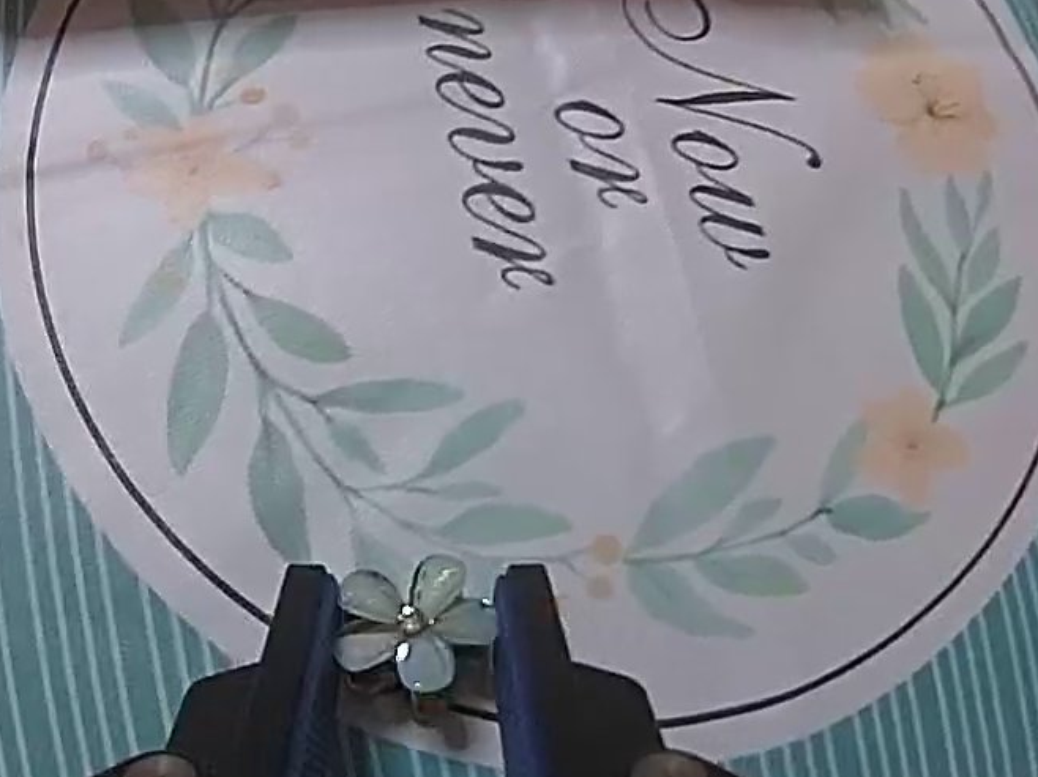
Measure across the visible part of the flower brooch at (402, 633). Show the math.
True size ≈ 2.0 cm
Opposite edges: (373, 676), (454, 559)
Size in pixels = √((454 - 373)² + (676 - 559)²) = 142 px
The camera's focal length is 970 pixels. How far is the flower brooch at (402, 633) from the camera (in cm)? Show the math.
Depth = focal length × true size / size in pixels = 970 × 2.0 / 142 = 13.7 cm
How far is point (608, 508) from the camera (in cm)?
14.0
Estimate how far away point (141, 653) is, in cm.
12.9
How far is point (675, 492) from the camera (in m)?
0.142
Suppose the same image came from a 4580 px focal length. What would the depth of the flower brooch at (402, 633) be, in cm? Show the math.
Depth = focal length × true size / size in pixels = 4580 × 2.0 / 142 = 64.5 cm
